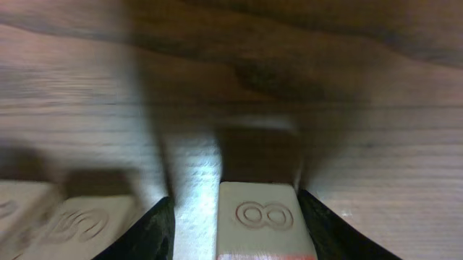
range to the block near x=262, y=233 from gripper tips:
2.6 centimetres
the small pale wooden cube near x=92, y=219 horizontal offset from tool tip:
Left by 5.1 centimetres
